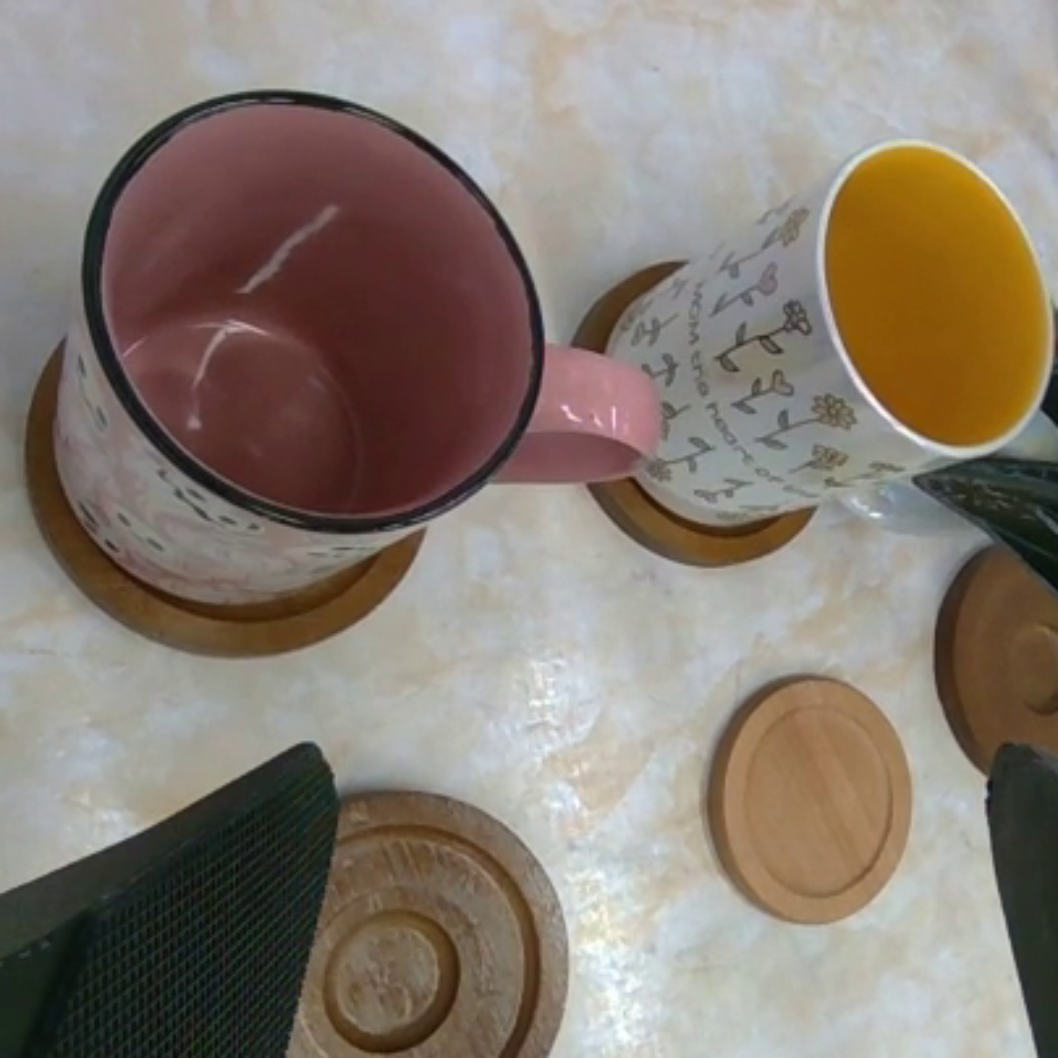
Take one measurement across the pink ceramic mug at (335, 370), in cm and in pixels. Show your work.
Real span ≈ 8.7 cm
Opposite edges: (241, 95), (394, 541)
Apparent span = √((394 - 241)² + (541 - 95)²) = 472 px
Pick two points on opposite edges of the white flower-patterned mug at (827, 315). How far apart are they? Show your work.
Real span ≈ 7.8 cm
Opposite edges: (802, 195), (862, 485)
Apparent span = √((862 - 802)² + (485 - 195)²) = 296 px
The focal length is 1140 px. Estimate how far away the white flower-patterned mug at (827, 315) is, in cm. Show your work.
Depth = focal length × real span / apparent span = 1140 × 7.8 / 296 = 30.0 cm
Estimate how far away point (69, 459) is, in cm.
26.7
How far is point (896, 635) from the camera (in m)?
0.452
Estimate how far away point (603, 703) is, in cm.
38.0
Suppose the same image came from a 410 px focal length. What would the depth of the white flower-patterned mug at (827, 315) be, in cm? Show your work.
Depth = focal length × real span / apparent span = 410 × 7.8 / 296 = 10.8 cm
